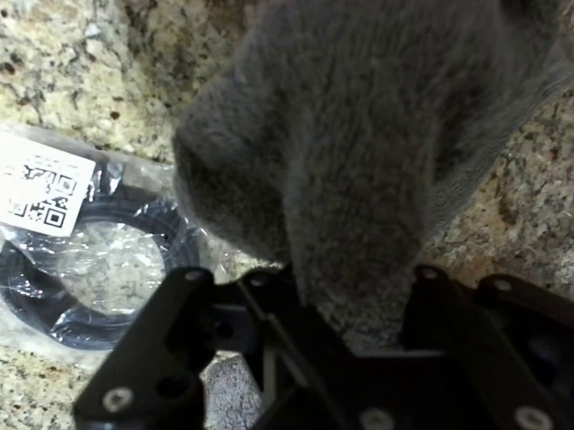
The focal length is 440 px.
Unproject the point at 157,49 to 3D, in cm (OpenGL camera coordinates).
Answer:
(-7.5, 9.6, -25.3)

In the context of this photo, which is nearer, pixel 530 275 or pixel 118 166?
pixel 118 166

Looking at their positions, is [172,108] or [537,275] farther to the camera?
[537,275]

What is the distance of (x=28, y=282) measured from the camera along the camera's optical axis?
0.277 meters

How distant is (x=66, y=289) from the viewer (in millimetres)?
304

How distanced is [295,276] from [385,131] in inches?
1.87

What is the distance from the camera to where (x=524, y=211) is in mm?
364

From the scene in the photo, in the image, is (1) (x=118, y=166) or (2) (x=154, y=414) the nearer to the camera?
(2) (x=154, y=414)

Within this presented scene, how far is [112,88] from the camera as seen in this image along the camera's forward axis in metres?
0.258

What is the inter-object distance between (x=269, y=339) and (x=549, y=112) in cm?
31.4

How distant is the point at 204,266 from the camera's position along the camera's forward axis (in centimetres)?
32.2

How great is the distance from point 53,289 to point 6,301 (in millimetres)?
29

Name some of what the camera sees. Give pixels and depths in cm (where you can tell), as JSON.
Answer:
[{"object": "black cable", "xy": [95, 322]}, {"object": "grey towel", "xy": [365, 149], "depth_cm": 12.2}]

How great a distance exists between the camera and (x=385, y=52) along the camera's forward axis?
0.374 feet

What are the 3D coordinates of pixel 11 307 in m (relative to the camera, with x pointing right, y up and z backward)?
(-0.185, -0.062, -0.288)

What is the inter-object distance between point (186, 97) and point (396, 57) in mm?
181

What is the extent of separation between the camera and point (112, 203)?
26.0 cm

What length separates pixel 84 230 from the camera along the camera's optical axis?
0.272m
